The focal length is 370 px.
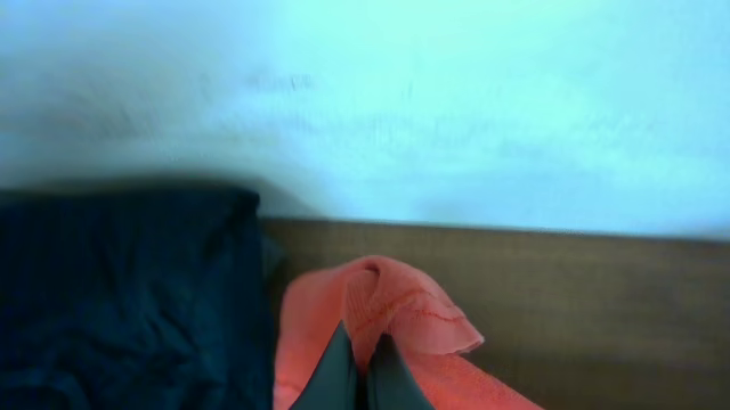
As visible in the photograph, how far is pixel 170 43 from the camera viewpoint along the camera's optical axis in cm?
18.8

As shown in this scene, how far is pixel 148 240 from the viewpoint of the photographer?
0.25 meters

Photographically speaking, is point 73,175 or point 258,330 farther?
point 73,175

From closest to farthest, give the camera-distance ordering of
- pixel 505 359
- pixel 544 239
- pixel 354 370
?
pixel 354 370, pixel 505 359, pixel 544 239

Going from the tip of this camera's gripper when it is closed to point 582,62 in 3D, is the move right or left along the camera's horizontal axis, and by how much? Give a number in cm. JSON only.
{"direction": "right", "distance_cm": 10.7}

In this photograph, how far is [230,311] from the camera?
0.25 metres

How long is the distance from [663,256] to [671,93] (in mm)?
200

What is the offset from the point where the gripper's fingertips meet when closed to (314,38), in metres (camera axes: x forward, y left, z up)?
(0.084, 0.024, 0.115)

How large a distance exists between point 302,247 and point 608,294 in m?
0.27

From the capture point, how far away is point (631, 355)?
0.949 feet

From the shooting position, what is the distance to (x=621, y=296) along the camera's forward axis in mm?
311

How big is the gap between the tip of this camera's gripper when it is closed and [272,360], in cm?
19.4

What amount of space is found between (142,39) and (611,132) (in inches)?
10.51

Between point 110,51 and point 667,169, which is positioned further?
point 667,169

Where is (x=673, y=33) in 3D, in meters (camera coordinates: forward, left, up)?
(0.163, -0.137, 0.077)

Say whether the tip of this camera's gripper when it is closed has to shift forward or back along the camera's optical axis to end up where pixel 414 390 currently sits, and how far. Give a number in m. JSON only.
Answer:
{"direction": "back", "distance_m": 0.035}

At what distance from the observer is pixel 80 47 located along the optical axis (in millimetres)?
193

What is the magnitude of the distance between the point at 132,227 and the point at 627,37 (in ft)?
1.02

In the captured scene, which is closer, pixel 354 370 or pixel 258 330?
pixel 354 370

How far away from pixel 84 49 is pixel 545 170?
0.947 ft

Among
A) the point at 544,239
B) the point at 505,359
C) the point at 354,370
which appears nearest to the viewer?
the point at 354,370

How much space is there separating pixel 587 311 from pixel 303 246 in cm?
25.0

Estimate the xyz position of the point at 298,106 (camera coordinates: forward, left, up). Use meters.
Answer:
(0.221, 0.040, 0.059)

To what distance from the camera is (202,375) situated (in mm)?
236

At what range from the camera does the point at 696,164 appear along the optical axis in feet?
0.80

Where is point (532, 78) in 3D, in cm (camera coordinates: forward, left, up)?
(19.0, -8.6, 6.6)

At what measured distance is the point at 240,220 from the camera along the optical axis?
0.27 m
